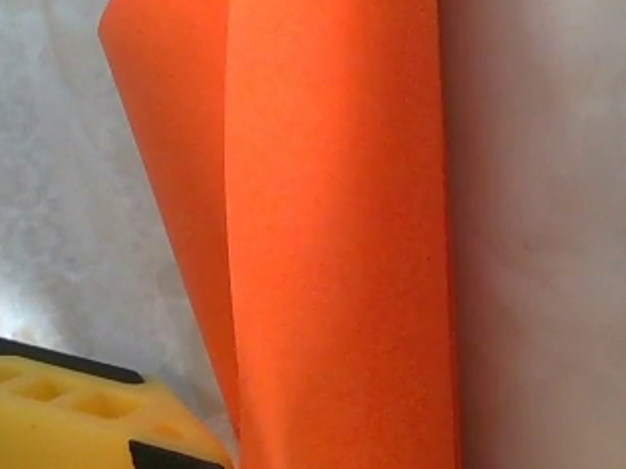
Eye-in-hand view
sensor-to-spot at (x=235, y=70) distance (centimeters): 8
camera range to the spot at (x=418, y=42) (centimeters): 7
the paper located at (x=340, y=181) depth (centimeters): 7
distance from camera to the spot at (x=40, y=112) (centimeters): 17
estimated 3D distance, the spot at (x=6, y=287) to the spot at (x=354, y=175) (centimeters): 17
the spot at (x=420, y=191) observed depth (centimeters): 7
